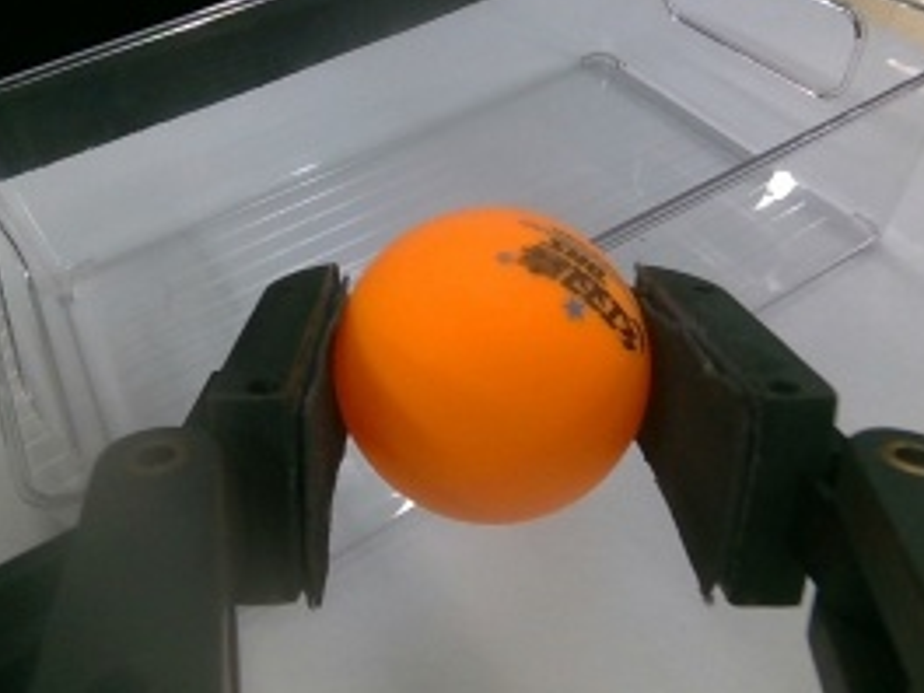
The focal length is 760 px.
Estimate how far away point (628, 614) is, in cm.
18.2
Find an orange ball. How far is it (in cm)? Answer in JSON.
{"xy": [488, 341], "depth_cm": 7.7}
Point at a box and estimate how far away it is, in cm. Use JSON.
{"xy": [593, 61], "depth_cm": 34.0}
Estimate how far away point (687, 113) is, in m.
0.310
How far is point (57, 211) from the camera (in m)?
0.259
